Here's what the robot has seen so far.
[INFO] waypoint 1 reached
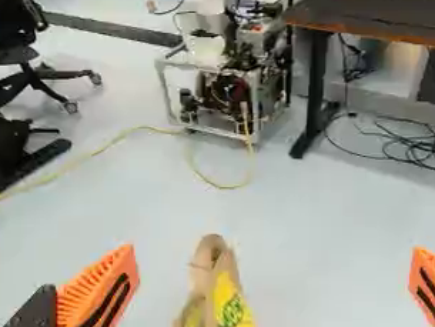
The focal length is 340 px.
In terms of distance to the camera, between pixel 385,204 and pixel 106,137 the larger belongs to pixel 106,137.
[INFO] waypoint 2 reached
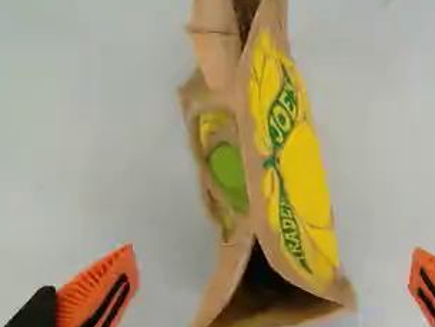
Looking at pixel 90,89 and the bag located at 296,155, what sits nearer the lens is the bag located at 296,155.
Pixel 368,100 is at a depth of 62 cm.
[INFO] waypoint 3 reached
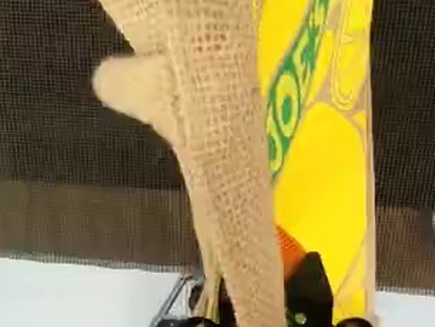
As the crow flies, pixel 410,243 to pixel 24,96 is 52 cm.
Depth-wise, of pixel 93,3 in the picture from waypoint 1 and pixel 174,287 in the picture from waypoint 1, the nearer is pixel 174,287 in the picture from waypoint 1.
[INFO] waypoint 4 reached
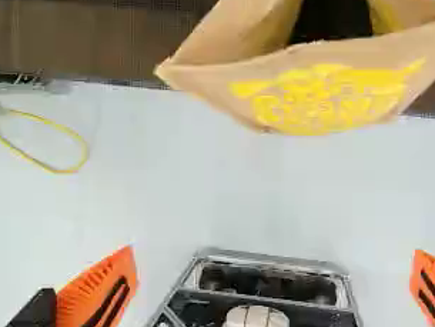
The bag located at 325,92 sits 30 cm from the camera.
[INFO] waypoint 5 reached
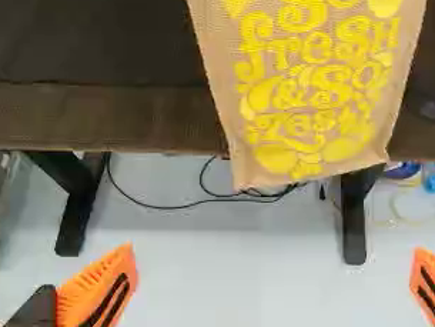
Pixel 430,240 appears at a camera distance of 103 cm.
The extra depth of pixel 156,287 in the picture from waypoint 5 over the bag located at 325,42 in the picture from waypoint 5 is 73 cm.
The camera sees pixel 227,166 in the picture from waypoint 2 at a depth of 55 cm.
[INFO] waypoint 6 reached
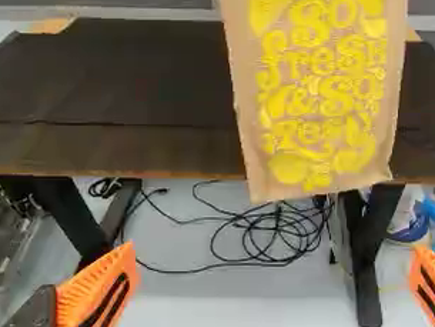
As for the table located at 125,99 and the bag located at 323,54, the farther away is the table.
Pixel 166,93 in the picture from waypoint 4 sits 125 cm from the camera.
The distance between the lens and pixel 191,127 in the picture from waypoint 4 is 125 cm.
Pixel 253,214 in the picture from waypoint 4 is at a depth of 126 cm.
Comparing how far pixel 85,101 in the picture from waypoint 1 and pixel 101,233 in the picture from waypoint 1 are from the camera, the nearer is pixel 101,233 in the picture from waypoint 1.
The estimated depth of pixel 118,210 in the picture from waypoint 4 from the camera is 135 cm.
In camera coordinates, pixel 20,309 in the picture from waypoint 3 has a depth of 137 cm.
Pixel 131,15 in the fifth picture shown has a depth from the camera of 67 cm.
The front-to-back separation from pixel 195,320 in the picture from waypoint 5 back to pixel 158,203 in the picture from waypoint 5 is 21 cm.
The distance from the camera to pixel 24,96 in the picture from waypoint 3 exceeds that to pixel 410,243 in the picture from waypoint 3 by 8 cm.
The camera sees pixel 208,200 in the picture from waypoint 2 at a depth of 65 cm.
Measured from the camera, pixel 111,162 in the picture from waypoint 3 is 47 cm away.
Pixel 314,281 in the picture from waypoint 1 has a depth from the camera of 108 cm.
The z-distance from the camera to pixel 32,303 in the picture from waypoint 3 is 136 cm.
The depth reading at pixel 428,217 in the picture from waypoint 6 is 111 cm.
